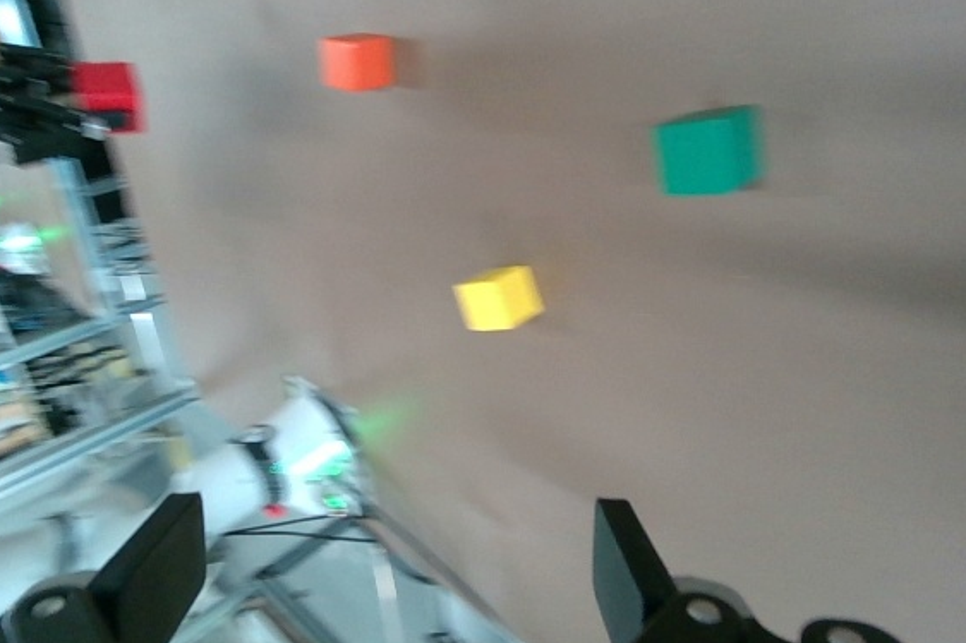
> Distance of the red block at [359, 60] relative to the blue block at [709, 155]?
38.1 centimetres
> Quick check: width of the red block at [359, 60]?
5.4 centimetres
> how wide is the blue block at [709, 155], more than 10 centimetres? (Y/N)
N
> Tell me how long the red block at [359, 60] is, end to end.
7.7 centimetres
